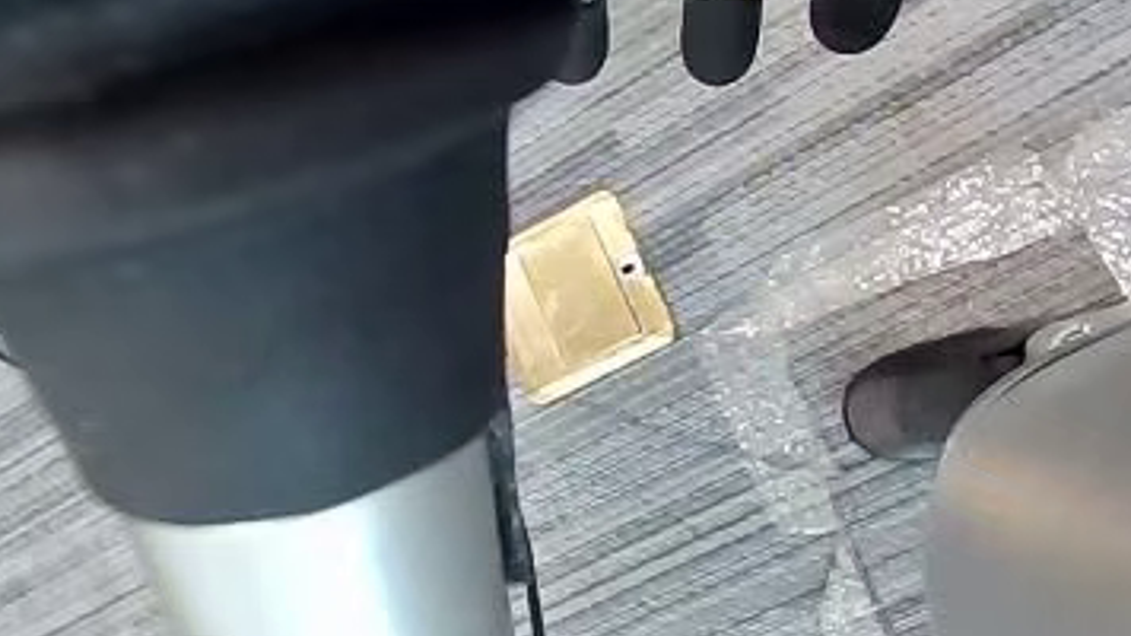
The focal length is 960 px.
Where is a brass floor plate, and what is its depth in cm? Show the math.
Pixel: (586, 297)
Endpoints: (534, 226), (608, 374)
Size in the image = sqrt((608 - 534)^2 + (374 - 226)^2) = 165 px
Actual size ≈ 11.3 cm
Depth = focal length * actual size / size in the image = 960 * 11.3 / 165 = 65.7 cm
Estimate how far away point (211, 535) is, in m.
0.057
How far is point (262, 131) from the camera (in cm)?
4.8
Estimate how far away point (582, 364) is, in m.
0.649
